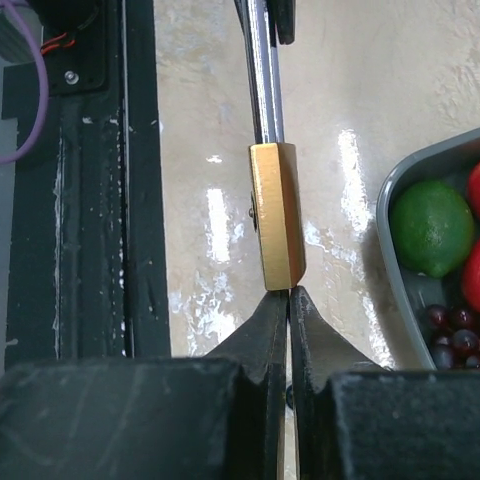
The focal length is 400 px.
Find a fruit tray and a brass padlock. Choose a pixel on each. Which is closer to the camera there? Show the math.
Fruit tray: at (448, 160), depth ≈ 33.0 cm
Brass padlock: at (272, 160), depth ≈ 11.6 cm
Depths: 11.6 < 33.0
Answer: brass padlock
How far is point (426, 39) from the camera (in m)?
0.408
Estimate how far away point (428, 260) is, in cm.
29.5
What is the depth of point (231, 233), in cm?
37.4
